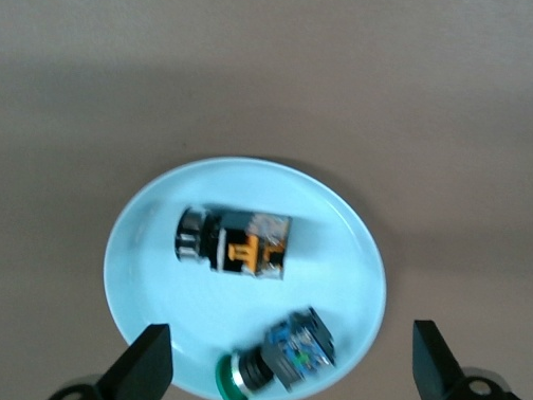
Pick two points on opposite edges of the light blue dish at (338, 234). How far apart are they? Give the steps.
Actual size: about 18.3 cm
Opposite edges: (144, 188), (346, 372)
Size in pixels = sqrt((346 - 144)^2 + (372 - 188)^2) = 273 px
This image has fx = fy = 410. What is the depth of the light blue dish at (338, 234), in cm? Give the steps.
Depth = focal length * actual size / size in pixels = 410 * 18.3 / 273 = 27.5 cm
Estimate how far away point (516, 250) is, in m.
0.280
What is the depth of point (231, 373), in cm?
28.2
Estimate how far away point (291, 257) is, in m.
0.280
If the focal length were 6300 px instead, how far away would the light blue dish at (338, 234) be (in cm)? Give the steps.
Depth = focal length * actual size / size in pixels = 6300 * 18.3 / 273 = 422.3 cm
